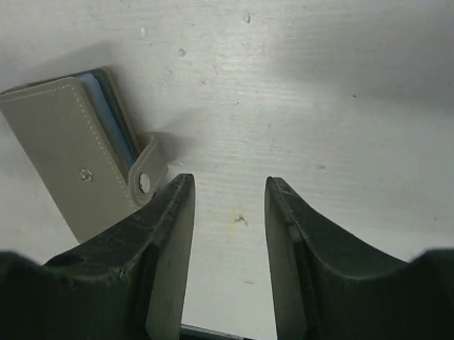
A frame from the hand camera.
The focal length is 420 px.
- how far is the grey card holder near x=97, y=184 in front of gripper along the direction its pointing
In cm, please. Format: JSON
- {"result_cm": 4.2}
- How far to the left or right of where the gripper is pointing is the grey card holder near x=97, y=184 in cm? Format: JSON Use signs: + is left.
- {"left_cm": 7.4}
